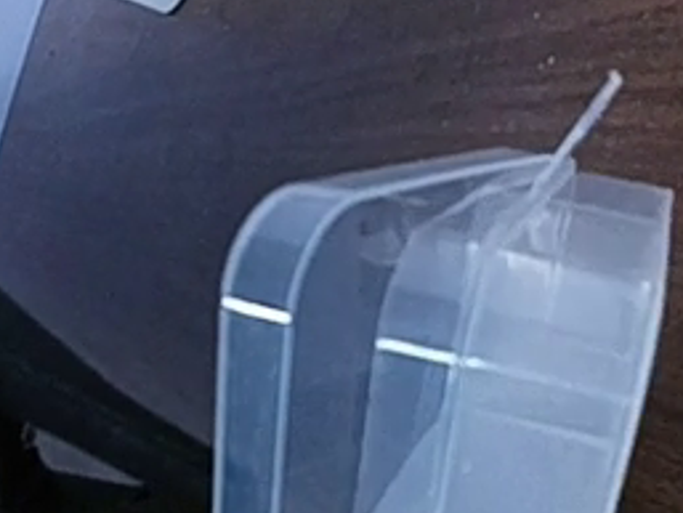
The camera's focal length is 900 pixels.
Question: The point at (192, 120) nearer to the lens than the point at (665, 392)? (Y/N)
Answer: N

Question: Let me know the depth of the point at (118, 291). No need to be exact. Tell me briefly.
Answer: Somewhere near 37 cm.

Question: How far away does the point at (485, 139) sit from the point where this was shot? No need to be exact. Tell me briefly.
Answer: Depth: 21 cm.

